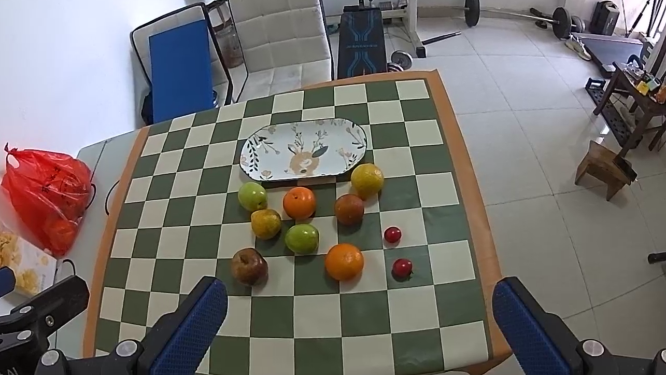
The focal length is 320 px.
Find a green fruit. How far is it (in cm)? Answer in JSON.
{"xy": [302, 236], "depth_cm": 53.3}
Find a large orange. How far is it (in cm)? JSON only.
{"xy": [342, 262], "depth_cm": 50.6}
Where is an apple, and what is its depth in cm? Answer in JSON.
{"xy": [248, 266], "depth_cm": 49.8}
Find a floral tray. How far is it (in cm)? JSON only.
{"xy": [325, 147], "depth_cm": 68.2}
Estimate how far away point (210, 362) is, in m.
0.455
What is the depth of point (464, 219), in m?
0.572
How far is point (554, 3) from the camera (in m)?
2.200
